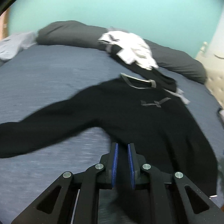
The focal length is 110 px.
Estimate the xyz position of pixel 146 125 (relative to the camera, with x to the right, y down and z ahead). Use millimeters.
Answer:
(104, 40, 311)

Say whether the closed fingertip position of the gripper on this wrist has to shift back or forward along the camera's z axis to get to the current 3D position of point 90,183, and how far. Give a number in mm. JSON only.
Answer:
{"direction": "back", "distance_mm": 70}

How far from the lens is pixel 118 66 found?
1.969 feet

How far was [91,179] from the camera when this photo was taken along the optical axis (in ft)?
0.203

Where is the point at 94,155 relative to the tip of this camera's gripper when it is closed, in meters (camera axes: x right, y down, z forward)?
(-0.056, 0.061, 0.107)

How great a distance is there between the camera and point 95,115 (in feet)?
0.900

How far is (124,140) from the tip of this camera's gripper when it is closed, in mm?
127

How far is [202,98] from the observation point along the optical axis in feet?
2.165

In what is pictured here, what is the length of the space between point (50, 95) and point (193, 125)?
536 mm

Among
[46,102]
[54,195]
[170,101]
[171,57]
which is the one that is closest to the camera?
[54,195]

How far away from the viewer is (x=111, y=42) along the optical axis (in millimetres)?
668

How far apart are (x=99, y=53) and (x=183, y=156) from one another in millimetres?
784

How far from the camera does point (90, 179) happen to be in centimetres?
6.3

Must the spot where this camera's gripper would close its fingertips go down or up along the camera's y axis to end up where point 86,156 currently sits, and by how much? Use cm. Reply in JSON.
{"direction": "down", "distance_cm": 6.0}

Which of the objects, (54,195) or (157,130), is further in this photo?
(157,130)

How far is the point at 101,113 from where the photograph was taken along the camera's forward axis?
0.287 m

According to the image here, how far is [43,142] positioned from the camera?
0.209 metres

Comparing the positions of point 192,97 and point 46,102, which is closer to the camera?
point 46,102

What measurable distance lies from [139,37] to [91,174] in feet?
3.491

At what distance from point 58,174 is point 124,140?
0.176m

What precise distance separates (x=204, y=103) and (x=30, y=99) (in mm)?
1069

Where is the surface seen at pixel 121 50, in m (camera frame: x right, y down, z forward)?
(0.056, -0.402, 0.606)

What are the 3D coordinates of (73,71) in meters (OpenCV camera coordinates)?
(-0.180, -0.184, 0.447)

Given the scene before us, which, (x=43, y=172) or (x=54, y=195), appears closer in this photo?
(x=54, y=195)

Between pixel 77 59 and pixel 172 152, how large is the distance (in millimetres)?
638

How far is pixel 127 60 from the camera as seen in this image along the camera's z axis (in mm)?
616

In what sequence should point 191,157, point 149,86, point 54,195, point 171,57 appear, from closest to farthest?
1. point 54,195
2. point 191,157
3. point 149,86
4. point 171,57
